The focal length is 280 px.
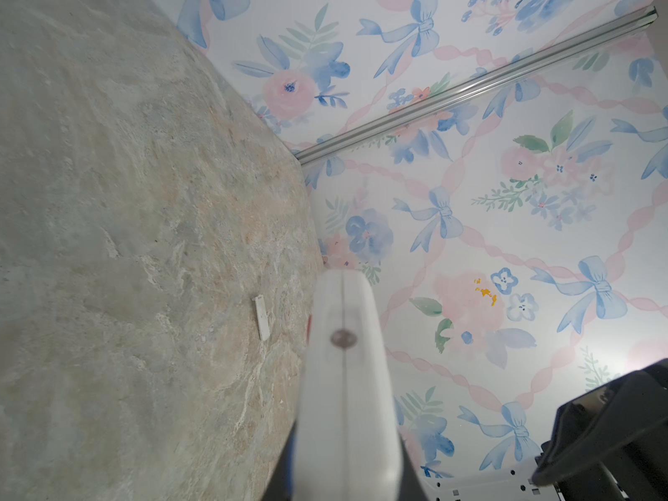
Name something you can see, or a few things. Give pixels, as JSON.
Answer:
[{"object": "remote", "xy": [346, 390]}]

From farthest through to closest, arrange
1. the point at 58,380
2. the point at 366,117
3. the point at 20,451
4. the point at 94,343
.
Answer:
the point at 366,117
the point at 94,343
the point at 58,380
the point at 20,451

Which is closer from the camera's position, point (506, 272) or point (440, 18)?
point (440, 18)

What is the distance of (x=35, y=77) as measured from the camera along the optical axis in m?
0.220

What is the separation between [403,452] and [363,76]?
0.727 metres

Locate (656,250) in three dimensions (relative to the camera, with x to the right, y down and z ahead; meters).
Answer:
(0.751, -0.001, 0.628)

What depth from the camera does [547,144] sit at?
0.725 metres

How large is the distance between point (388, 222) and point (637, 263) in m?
0.592

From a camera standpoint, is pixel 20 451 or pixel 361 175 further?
pixel 361 175

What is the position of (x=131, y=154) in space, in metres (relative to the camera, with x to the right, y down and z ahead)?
(-0.199, -0.088, 0.284)

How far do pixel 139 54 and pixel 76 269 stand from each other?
0.258m

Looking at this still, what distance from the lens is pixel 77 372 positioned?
0.191 metres

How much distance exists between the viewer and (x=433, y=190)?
79.6cm

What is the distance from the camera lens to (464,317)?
2.410 feet

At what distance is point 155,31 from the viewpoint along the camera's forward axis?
0.373 meters

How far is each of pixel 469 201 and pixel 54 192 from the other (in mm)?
804

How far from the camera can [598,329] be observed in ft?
2.119

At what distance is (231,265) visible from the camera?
0.389 meters
